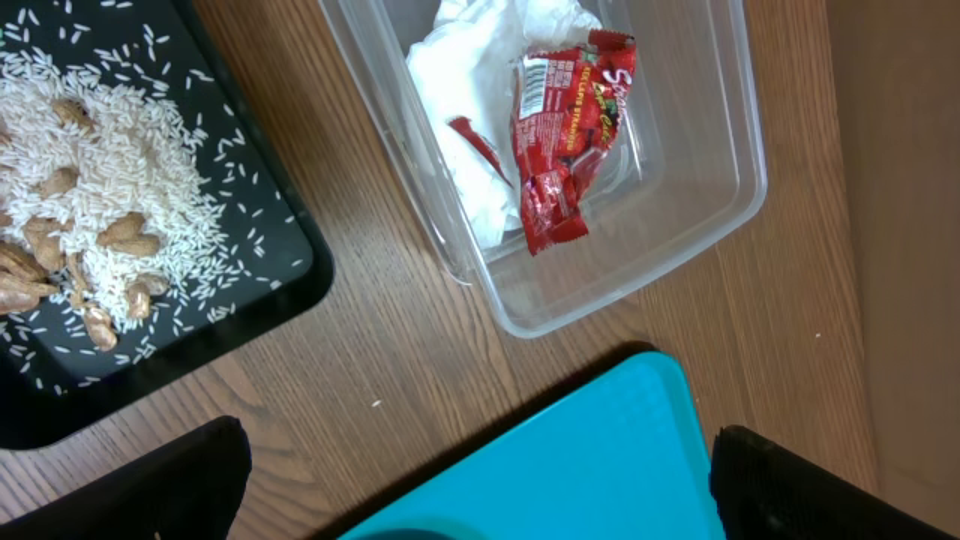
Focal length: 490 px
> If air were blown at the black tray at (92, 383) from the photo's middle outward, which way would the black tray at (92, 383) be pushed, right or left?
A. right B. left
B. left
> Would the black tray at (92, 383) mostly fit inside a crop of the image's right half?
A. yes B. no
B. no
